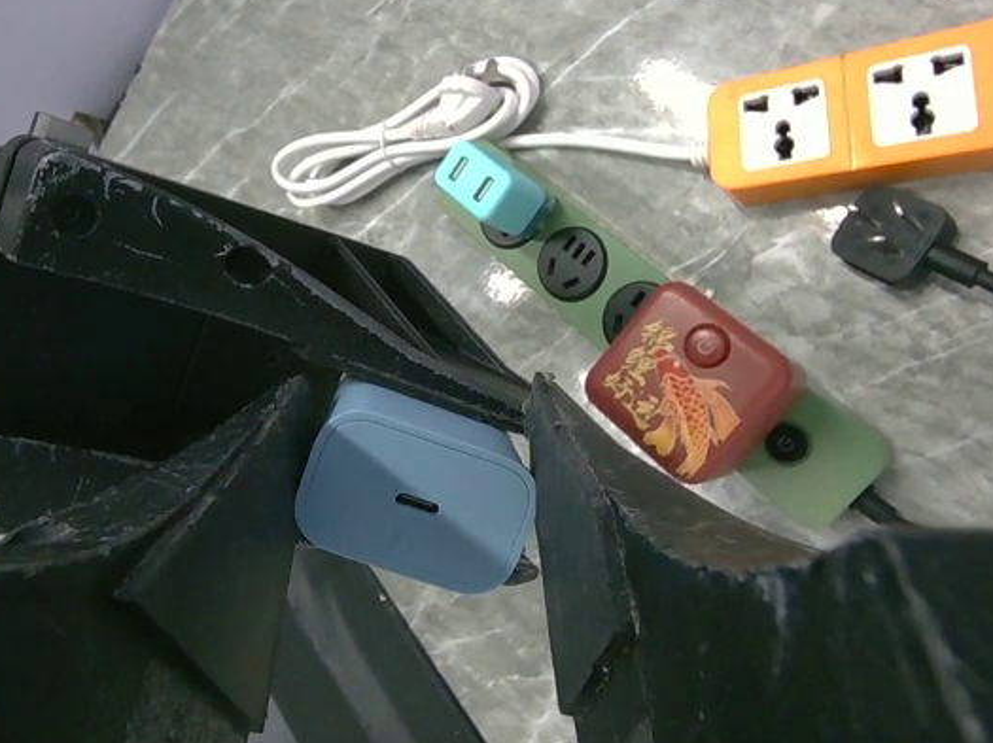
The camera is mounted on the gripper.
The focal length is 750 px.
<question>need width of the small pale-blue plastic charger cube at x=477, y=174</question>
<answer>Roughly 2.9 cm.</answer>
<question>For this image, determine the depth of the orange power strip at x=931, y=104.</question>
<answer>Roughly 28.1 cm.</answer>
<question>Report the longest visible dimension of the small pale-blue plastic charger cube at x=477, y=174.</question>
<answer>Roughly 5.7 cm.</answer>
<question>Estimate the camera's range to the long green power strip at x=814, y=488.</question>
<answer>Roughly 29.3 cm.</answer>
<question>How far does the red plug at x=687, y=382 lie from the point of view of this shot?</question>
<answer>Roughly 26.0 cm.</answer>
